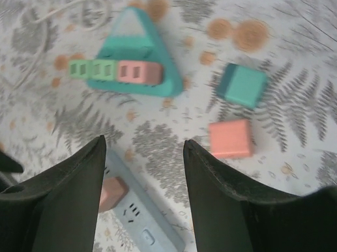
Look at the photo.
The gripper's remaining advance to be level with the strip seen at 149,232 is 6 millimeters.
